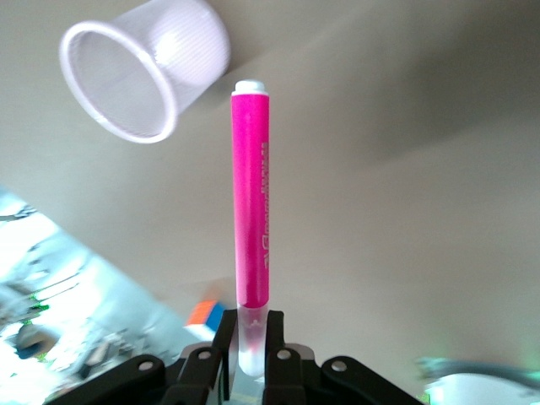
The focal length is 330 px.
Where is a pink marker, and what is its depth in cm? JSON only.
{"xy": [250, 100], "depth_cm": 11.0}
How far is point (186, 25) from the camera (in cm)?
23.5
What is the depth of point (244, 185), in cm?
11.9
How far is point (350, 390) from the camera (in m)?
0.097
